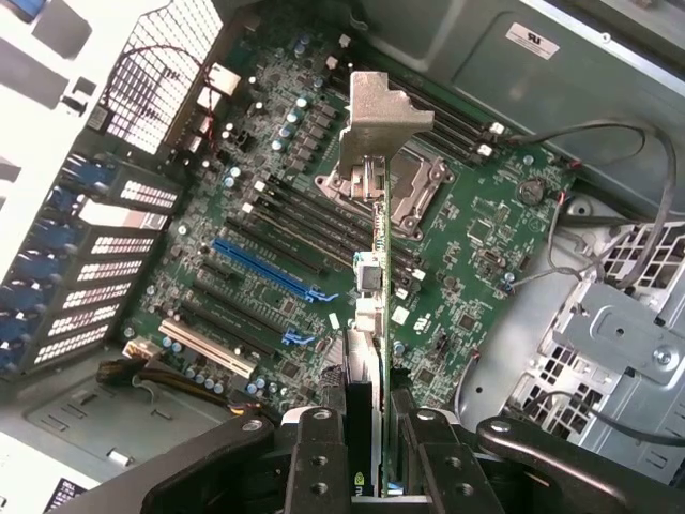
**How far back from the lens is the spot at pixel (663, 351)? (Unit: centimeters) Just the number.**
28.8

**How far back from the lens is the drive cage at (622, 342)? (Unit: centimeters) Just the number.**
28.7

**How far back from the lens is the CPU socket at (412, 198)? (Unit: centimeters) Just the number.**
35.4

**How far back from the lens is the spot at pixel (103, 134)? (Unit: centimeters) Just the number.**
23.4

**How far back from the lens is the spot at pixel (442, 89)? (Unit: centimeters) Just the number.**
35.2

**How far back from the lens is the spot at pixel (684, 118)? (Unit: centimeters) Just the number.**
23.9

